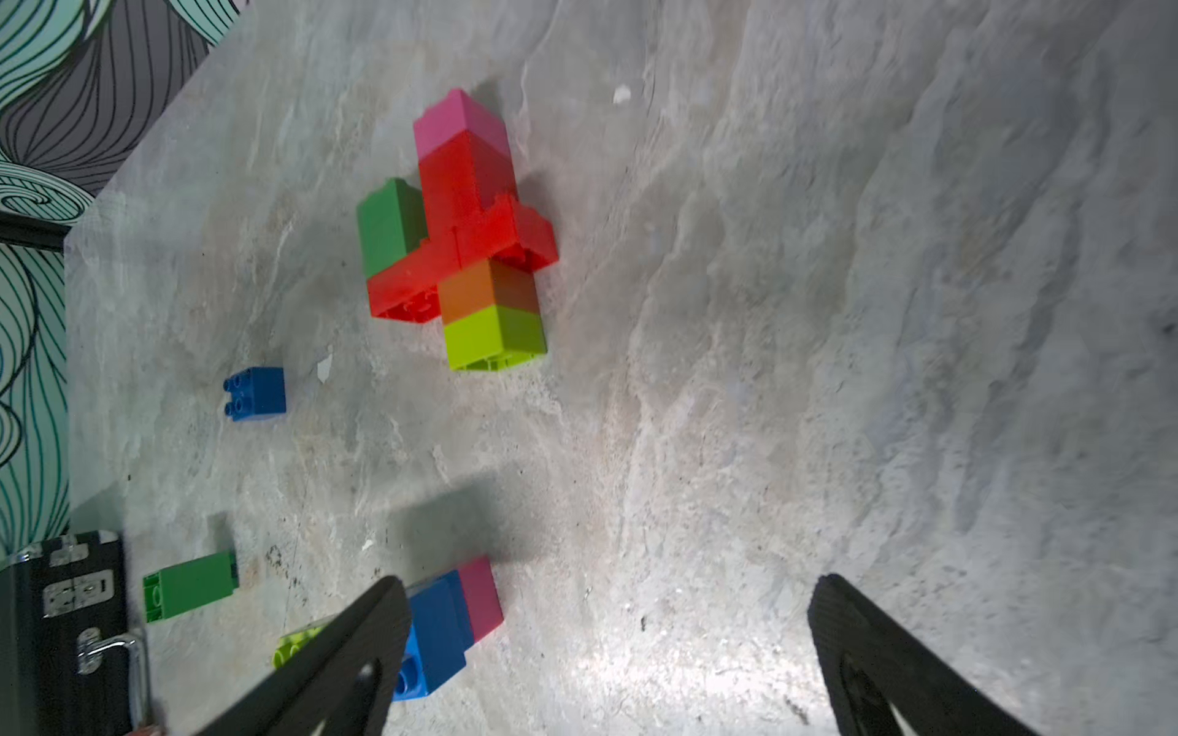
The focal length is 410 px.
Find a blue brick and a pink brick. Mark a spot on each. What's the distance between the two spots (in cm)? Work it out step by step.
Blue brick: pixel (255, 387), depth ≈ 28.7 cm
Pink brick: pixel (456, 116), depth ≈ 19.6 cm
Gap in the image plane ≈ 21.2 cm
Depth gap = 28.7 - 19.6 = 9.1 cm
Distance = √(gap in the image plane² + depth gap²) = √(21.2² + 9.1²) = 23.1 cm
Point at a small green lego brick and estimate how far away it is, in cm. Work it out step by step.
Position in the image: (390, 216)
Opposite edges: (386, 182), (396, 261)
Apparent size = √((396 - 386)² + (261 - 182)²) = 80 px
Physical size ≈ 4.2 cm
Distance from the camera = focal length × physical size / apparent size = 410 × 4.2 / 80 = 21.5 cm
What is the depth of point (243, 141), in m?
0.351
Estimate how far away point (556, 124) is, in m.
0.210
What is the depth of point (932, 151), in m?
0.142
